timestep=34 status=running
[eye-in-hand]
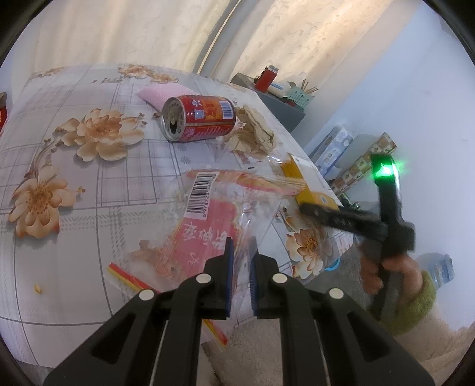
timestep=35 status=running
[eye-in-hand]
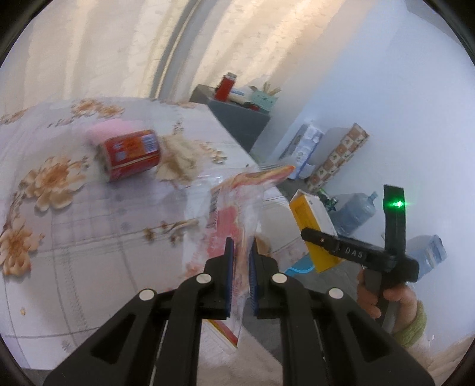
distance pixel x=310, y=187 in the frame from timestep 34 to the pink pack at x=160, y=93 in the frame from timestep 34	11 in
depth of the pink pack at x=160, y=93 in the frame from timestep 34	9 in
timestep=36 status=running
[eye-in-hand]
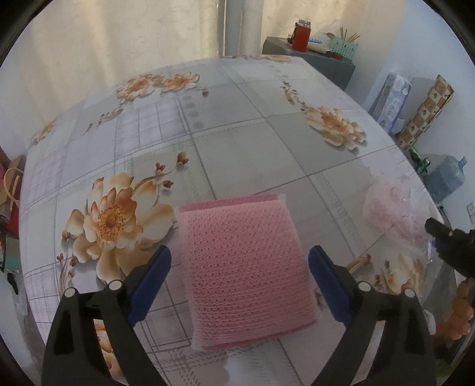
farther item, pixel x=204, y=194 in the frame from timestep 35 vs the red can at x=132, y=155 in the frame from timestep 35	pixel x=204, y=194 in the frame from timestep 35
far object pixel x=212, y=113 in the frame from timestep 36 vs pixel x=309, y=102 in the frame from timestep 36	pixel x=309, y=102 in the frame from timestep 36
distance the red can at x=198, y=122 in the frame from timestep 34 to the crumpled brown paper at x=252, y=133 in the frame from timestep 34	3 in
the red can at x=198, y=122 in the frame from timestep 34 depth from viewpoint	8 in
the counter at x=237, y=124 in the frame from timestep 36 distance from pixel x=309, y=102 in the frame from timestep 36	6 in
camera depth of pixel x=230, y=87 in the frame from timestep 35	37 in
